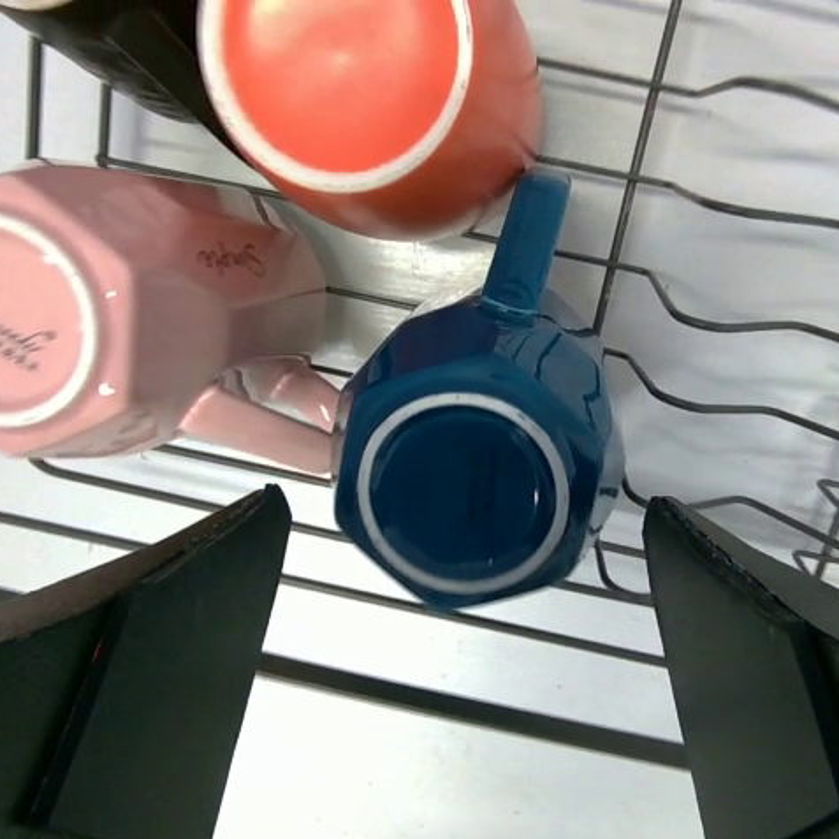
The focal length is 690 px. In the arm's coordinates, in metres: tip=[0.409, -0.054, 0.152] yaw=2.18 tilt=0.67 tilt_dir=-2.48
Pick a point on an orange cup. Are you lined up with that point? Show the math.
Orange cup: pixel (361, 97)
Where the gripper would land if lowered vertically: (465, 504)
Gap right in the image ≈ -0.022 m
Gap up in the image ≈ 0.085 m
Image right, in the arm's axes = (cos(yaw), sin(yaw)) = (cos(2.18), sin(2.18)) = (-0.572, 0.820)
Image up, in the arm's axes = (-sin(yaw), cos(yaw)) = (-0.820, -0.572)
Move = gap right · image right + gap up · image up = -0.022 · (-0.572, 0.820) + 0.085 · (-0.820, -0.572) = (-0.057, -0.067) m
New position = tip + move = (0.409, -0.054) + (-0.057, -0.067) = (0.352, -0.121) m
Length of the move = √((-0.057)² + (-0.067)²) = 0.088 m
Lined up (within 0.02 m)? 0.088 ≥ 0.02, so no
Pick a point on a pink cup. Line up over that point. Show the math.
Pink cup: pixel (90, 317)
Where the gripper would land if lowered vertically: (465, 504)
Gap right in the image ≈ -0.082 m
Gap up in the image ≈ 0.039 m
Image right, in the arm's axes = (cos(yaw), sin(yaw)) = (cos(2.18), sin(2.18)) = (-0.572, 0.820)
Image up, in the arm's axes = (-sin(yaw), cos(yaw)) = (-0.820, -0.572)
Move = gap right · image right + gap up · image up = -0.082 · (-0.572, 0.820) + 0.039 · (-0.820, -0.572) = (0.015, -0.090) m
New position = tip + move = (0.409, -0.054) + (0.015, -0.090) = (0.424, -0.144) m
Length of the move = √(0.015² + (-0.090)²) = 0.091 m
Lined up already (within 0.02 m)? 0.091 ≥ 0.02, so no
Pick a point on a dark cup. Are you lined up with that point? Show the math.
Dark cup: pixel (116, 50)
Where the gripper would land if lowered vertically: (465, 504)
Gap right in the image ≈ -0.097 m
Gap up in the image ≈ 0.106 m
Image right, in the arm's axes = (cos(yaw), sin(yaw)) = (cos(2.18), sin(2.18)) = (-0.572, 0.820)
Image up, in the arm's axes = (-sin(yaw), cos(yaw)) = (-0.820, -0.572)
Move = gap right · image right + gap up · image up = -0.097 · (-0.572, 0.820) + 0.106 · (-0.820, -0.572) = (-0.031, -0.140) m
New position = tip + move = (0.409, -0.054) + (-0.031, -0.140) = (0.378, -0.194) m
Length of the move = √((-0.031)² + (-0.140)²) = 0.143 m
Lined up (within 0.02 m)? 0.143 ≥ 0.02, so no
